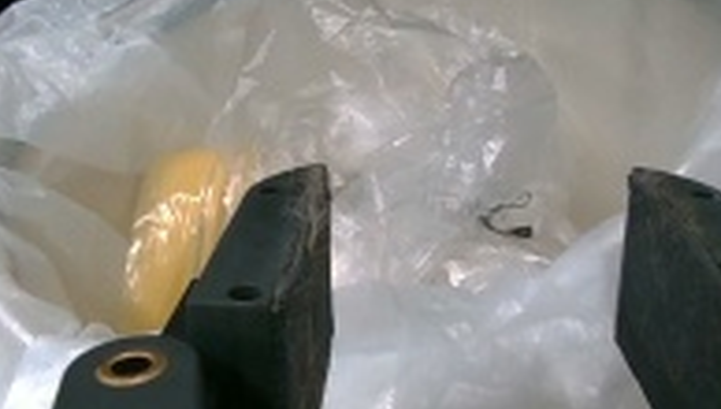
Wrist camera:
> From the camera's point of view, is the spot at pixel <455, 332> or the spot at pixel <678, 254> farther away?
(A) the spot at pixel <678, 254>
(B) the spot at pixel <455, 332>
B
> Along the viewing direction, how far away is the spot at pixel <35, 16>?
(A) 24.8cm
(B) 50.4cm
A
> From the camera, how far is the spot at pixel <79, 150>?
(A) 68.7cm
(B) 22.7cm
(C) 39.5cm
B
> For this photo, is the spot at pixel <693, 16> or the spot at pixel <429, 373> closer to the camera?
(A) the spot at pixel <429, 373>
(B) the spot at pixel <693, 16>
A
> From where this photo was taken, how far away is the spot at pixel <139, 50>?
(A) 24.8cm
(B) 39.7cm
A
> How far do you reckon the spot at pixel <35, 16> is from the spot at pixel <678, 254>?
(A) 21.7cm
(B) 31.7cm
A
